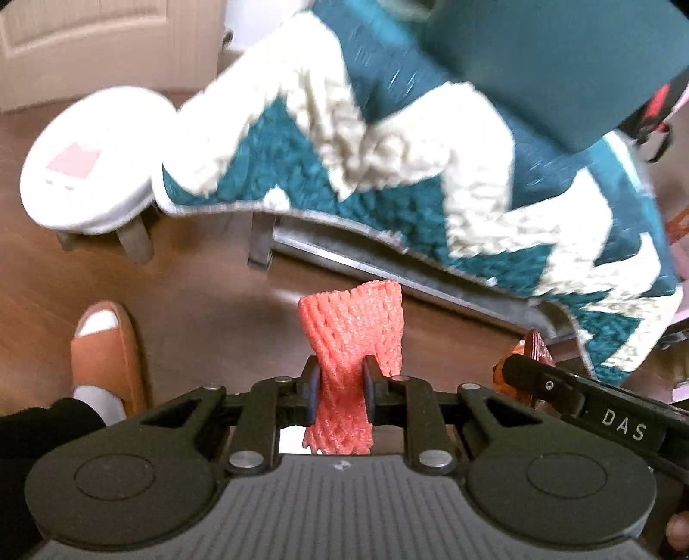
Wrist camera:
Query: Pick the nearer of the surface at 292,49 and the surface at 435,335.
[A] the surface at 435,335 [B] the surface at 292,49
Result: B
Query: Estimate how far from the lens the surface at 192,295 is.
[A] 18.6 inches [B] 37.5 inches [C] 75.7 inches [D] 9.2 inches
Result: A
Query: In three-dimensional space, how far apart are the surface at 192,295 and the surface at 578,268?
[A] 46.3 inches [B] 21.1 inches [C] 101.6 inches
Result: B
Query: what depth is the surface at 278,254 at
[A] 5.7 inches [B] 40.8 inches [C] 21.2 inches [D] 11.0 inches
Result: C
Query: Is the surface at 394,69 nearer to the camera than the surface at 152,67, or the other way round?
[A] the surface at 394,69 [B] the surface at 152,67
Result: A
Query: What distance separates the surface at 578,268 from the camera?
[A] 7.8 inches [B] 11.3 inches
Result: B
Query: distance from the surface at 278,254 to the surface at 394,69?
[A] 15.5 inches [B] 9.3 inches [C] 5.6 inches
Result: A
